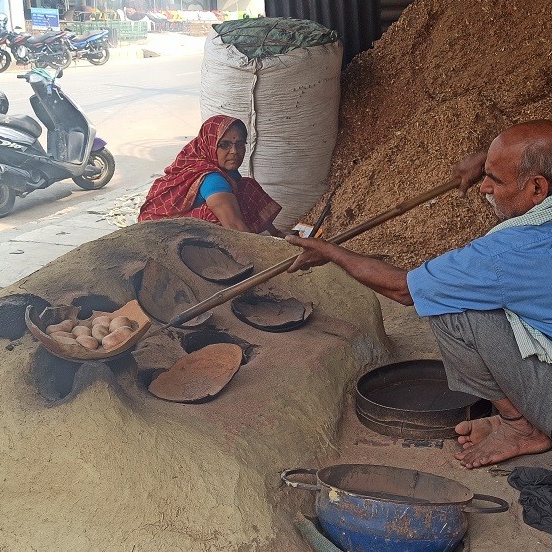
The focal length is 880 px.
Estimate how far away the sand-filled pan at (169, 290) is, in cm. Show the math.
Edges: (142, 269), (199, 327)
True span ~ 26.9 cm
Span in pixels = sqrt((199 - 142)**2 + (327 - 269)**2) = 81 px
Depth = focal length * true span / span in pixels = 880 * 26.9 / 81 = 292.2 cm
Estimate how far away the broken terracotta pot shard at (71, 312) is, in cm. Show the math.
Edges: (27, 330), (152, 322)
True span ~ 33.8 cm
Span in pixels = sqrt((152 - 27)**2 + (330 - 322)**2) = 125 px
Depth = focal length * true span / span in pixels = 880 * 33.8 / 125 = 238.0 cm
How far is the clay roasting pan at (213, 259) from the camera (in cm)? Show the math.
Edges: (180, 244), (244, 279)
True span ~ 25.9 cm
Span in pixels = sqrt((244 - 180)**2 + (279 - 244)**2) = 73 px
Depth = focal length * true span / span in pixels = 880 * 25.9 / 73 = 312.2 cm
